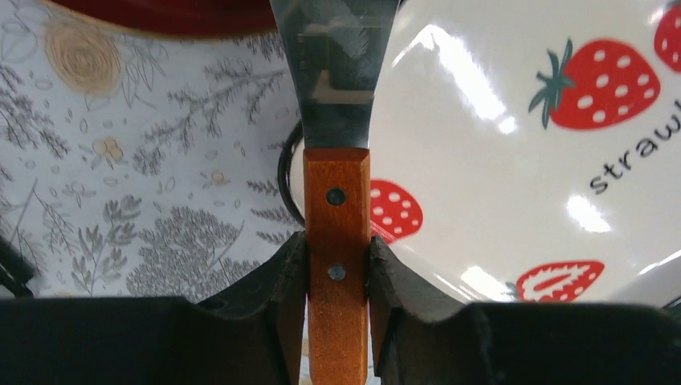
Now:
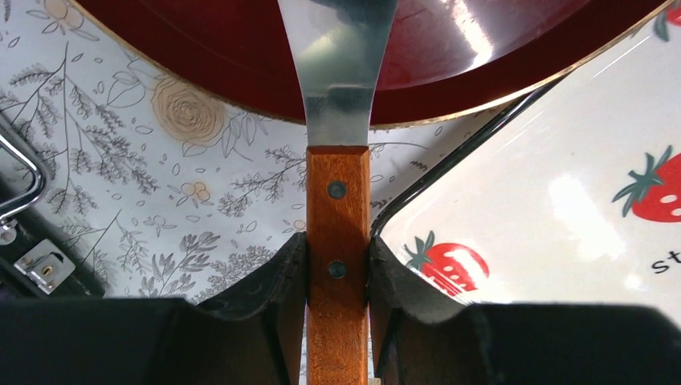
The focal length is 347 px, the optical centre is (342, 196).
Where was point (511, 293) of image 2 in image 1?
[452, 234]
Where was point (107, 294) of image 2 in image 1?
[40, 283]
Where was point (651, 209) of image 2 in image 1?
[571, 116]
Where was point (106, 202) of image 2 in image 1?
[20, 172]
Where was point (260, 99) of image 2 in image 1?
[135, 22]
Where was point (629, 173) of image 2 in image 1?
[536, 76]
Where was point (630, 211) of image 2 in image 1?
[550, 121]
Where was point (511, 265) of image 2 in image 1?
[444, 199]
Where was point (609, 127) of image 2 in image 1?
[502, 24]
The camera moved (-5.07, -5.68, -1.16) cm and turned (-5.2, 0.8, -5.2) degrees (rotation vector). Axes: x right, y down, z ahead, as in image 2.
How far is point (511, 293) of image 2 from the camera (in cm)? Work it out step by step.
Same point in image 1: (452, 234)
Lens distortion: small
With the camera's turn undone = (452, 234) rotated by (5.2, -0.8, 5.2) degrees = (444, 212)
Parallax in y = 212 − 293 = -81 px
Pixels from centre = 212 − 196 = 16 px
Depth = (focal length × move down − pixels from centre × move ahead) / parallax = (347 × (-5.68) − 16 × (-1.16)) / (-81) = (-1970.96 − (-18.56)) / (-81) = -1952.4 / (-81) = 24.1 cm
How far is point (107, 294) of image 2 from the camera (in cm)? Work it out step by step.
Same point in image 1: (40, 283)
Lens distortion: small
With the camera's turn undone = (40, 283) rotated by (5.2, -0.8, 5.2) degrees = (31, 223)
Parallax in x = 31 − 107 = -76 px
Pixels from centre = 31 − 342 = -311 px
Depth = (focal length × move right − pixels from centre × move ahead) / parallax = (347 × (-5.07) − (-311) × (-1.16)) / (-76) = (-1759.29 − 360.76) / (-76) = -2120.05 / (-76) = 27.9 cm
